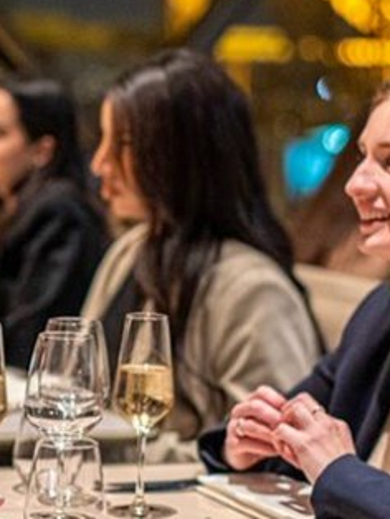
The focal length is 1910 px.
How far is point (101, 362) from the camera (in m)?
2.678
